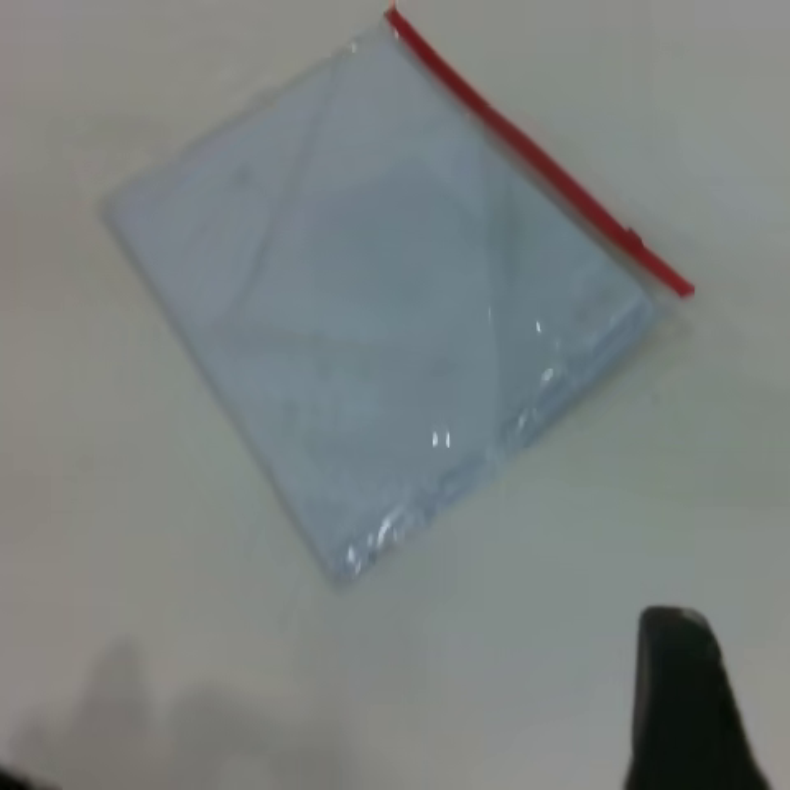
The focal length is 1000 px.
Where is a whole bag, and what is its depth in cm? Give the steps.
Position in the image: (385, 313)
Edge pixels: (218, 398), (545, 151)
Apparent span = √((545 − 218)² + (398 − 151)²) = 410 px
True span ≈ 23.5 cm
Distance = focal length × true span / apparent span = 1000 × 23.5 / 410 = 57.3 cm
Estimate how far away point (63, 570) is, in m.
0.541
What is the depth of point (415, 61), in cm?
64.6
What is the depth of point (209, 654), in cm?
50.1
